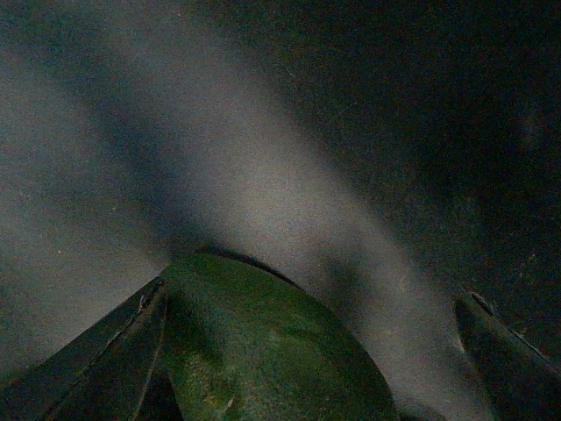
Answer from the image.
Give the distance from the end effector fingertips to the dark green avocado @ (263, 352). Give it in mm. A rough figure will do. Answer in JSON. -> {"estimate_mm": 23}
